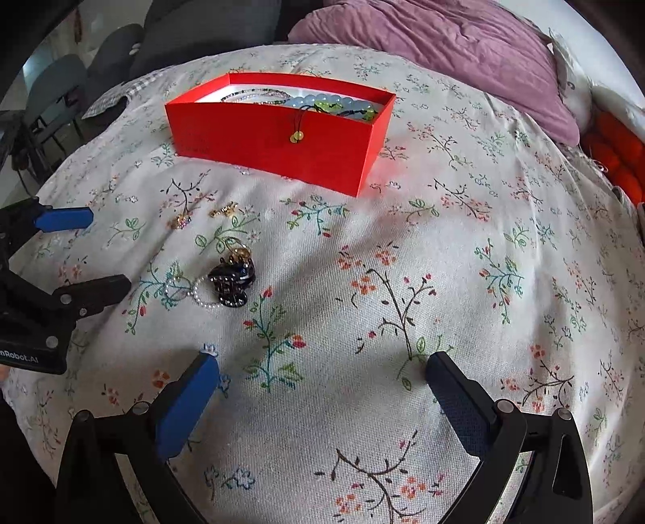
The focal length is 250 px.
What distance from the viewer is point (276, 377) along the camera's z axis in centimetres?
9.9

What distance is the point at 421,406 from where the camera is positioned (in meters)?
0.09

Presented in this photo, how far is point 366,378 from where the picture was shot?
0.329 feet

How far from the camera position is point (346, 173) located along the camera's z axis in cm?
15.1

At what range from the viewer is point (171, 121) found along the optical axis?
152 mm

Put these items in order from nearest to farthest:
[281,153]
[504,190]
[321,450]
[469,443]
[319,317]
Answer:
[469,443], [321,450], [319,317], [281,153], [504,190]

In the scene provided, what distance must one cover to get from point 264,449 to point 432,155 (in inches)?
10.02

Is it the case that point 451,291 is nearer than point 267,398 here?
No

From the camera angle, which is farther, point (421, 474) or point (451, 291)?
point (451, 291)

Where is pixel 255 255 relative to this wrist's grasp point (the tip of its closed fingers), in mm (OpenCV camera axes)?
(-39, -52, 4)

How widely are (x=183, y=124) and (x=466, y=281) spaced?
243mm

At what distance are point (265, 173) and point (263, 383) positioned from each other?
5.70 inches

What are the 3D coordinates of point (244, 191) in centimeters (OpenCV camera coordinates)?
(-5.5, -6.4, 15.7)

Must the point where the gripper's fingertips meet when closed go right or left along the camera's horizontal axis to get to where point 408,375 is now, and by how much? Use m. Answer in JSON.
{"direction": "right", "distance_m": 0.037}

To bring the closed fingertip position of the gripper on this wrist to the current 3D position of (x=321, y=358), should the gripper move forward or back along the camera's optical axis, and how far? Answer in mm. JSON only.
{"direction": "back", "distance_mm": 25}

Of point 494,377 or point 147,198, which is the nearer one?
point 494,377

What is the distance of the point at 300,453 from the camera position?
0.265ft

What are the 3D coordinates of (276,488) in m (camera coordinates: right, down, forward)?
(-0.019, 0.080, 0.071)

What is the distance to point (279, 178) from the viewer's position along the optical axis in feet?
0.55

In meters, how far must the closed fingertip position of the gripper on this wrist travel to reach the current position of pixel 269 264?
0.06

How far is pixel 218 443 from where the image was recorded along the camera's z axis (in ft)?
0.27

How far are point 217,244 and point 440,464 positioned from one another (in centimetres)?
16.4

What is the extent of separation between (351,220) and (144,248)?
137mm

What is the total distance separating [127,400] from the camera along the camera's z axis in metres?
0.09

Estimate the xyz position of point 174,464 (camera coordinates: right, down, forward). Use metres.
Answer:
(-0.066, 0.080, 0.073)

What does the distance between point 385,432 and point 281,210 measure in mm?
135

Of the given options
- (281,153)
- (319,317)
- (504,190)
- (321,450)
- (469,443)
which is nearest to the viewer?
(469,443)
